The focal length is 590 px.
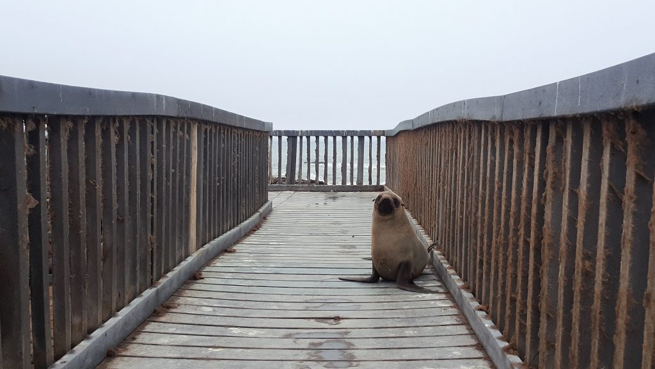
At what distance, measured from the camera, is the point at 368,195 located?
13.5m

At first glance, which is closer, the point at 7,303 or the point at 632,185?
the point at 632,185

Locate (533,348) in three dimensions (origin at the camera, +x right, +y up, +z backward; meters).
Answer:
(1.03, -0.82, -2.94)

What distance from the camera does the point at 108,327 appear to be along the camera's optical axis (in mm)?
3537

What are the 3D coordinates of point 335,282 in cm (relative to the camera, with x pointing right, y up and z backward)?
(7, -90, -541)

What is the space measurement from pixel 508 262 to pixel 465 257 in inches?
52.6

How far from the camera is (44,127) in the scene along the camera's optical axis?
2811 millimetres

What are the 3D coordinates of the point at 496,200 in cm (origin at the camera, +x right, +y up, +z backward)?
(106, -10, -371)

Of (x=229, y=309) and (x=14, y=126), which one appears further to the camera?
(x=229, y=309)

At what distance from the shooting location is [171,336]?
153 inches

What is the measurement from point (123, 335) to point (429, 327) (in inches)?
80.5

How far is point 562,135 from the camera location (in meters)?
2.64

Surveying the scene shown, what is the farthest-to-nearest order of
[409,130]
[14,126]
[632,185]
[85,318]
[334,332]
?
[409,130], [334,332], [85,318], [14,126], [632,185]

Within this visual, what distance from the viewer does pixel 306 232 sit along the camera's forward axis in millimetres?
8367

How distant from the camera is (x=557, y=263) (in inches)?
104

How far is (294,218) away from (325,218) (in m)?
0.52

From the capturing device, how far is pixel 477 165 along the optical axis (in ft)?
14.3

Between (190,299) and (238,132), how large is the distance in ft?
11.5

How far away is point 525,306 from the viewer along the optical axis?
10.2 feet

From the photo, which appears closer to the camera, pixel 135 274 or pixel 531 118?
pixel 531 118

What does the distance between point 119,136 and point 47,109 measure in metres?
1.11

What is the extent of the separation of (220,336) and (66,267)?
1.20 meters

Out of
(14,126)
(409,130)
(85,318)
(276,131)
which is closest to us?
(14,126)
